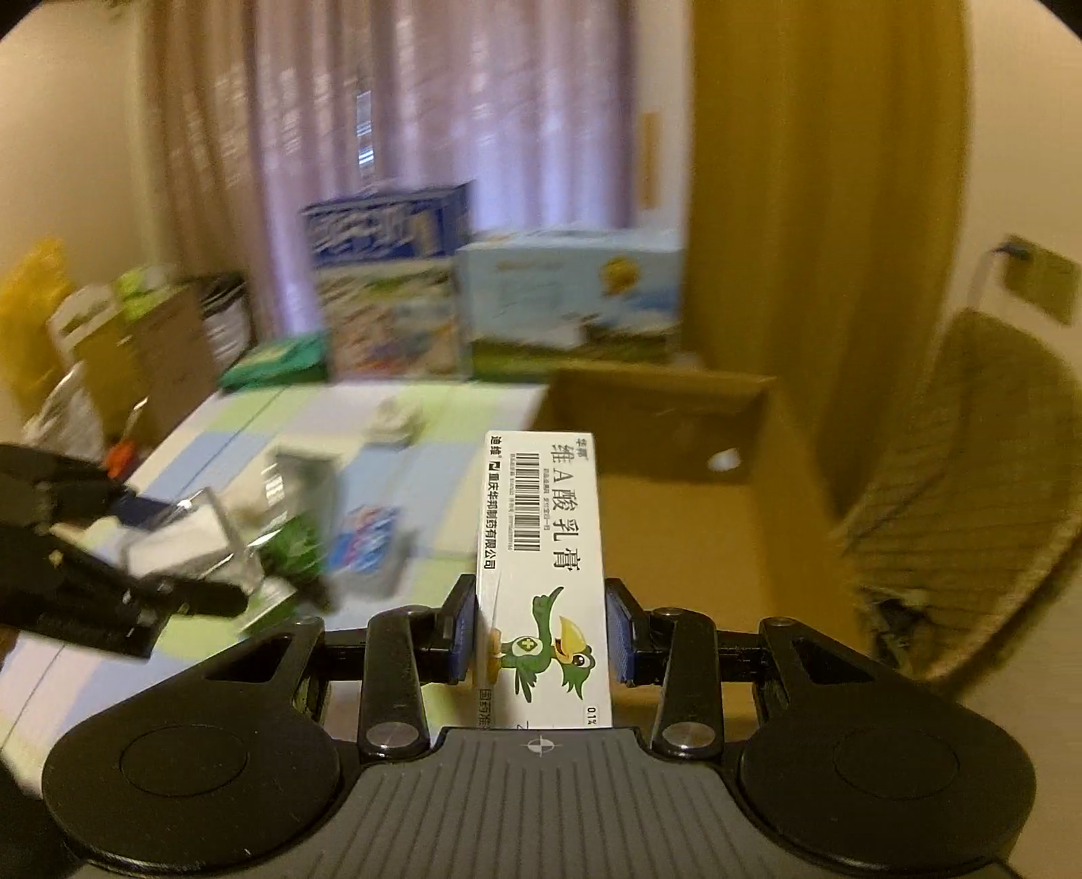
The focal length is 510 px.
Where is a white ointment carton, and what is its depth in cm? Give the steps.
Pixel: (545, 562)
Opposite edges: (476, 580), (604, 580)
Size in the image = 604 - 476 = 128 px
True size ≈ 3.4 cm
Depth = focal length * true size / size in the image = 510 * 3.4 / 128 = 13.5 cm
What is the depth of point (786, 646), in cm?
7.7
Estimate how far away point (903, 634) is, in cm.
62.2
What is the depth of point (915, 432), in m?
0.681
